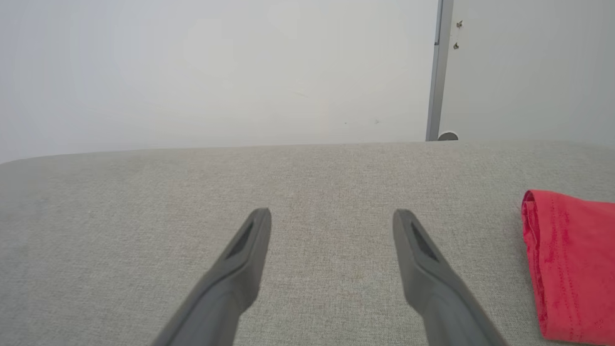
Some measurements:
**i need the depth for point 434,138
Measure in inches. Digits only.**
26.4

**i need the depth for point 57,167
Measure in inches. Digits only.**
20.5

**i need the depth for point 106,57
Measure in inches. Digits only.**
25.6

